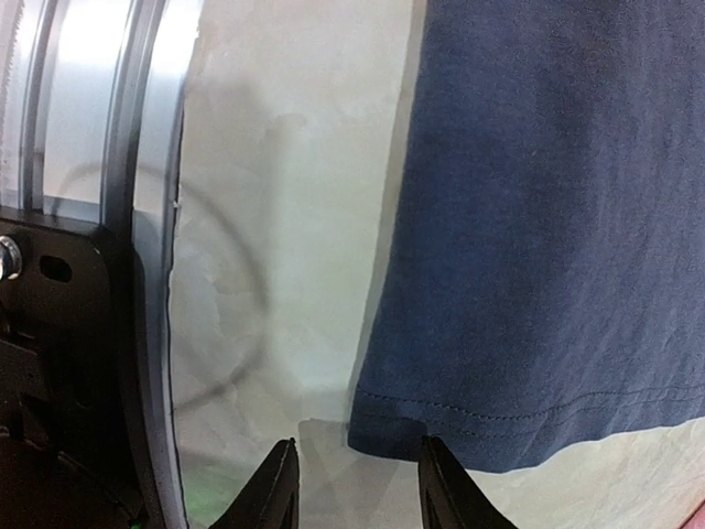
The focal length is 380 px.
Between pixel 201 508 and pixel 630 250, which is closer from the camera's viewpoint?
pixel 630 250

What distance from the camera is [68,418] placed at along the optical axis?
88mm

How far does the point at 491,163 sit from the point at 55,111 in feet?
0.354

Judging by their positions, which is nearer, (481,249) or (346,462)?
(481,249)

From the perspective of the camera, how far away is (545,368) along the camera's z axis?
104 millimetres

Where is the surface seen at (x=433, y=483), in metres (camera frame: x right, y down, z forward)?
(0.018, 0.051, 0.075)

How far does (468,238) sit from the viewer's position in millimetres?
87

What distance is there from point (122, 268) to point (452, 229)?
0.078 meters

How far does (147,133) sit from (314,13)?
0.150ft

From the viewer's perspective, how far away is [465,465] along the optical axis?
0.374ft

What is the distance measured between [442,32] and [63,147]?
0.094 metres

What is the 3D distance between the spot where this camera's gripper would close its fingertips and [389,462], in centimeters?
2.4

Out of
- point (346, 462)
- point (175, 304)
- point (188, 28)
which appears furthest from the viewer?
point (346, 462)

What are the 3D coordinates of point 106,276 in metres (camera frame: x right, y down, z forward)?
(-0.058, 0.003, 0.075)

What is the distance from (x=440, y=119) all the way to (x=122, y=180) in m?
0.074

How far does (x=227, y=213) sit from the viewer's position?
0.081 meters

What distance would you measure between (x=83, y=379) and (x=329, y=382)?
73mm

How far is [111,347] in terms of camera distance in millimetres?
81

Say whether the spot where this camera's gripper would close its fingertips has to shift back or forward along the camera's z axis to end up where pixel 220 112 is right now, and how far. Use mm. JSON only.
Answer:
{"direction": "back", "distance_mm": 20}

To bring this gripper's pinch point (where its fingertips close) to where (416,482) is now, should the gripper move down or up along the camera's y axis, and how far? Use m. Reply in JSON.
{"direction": "down", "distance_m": 0.024}

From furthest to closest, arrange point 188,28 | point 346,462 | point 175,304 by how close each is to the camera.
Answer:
point 346,462
point 175,304
point 188,28

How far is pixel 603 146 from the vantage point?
82 millimetres

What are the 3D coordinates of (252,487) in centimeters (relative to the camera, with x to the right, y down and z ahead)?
(-2.1, 4.7, 6.7)

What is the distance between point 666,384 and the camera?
0.117m

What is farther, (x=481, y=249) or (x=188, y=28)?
(x=481, y=249)

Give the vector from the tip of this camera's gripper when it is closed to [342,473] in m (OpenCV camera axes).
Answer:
(-0.005, 0.017, 0.018)

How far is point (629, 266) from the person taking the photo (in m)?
0.095
